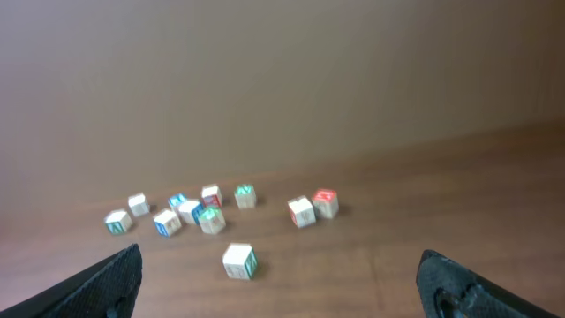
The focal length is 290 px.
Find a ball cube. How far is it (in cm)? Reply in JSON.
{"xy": [118, 221], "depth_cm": 52.5}
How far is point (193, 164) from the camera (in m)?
0.66
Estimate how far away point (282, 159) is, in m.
0.64
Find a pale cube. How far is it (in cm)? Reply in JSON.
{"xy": [324, 199], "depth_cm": 43.6}
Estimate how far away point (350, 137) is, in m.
0.61
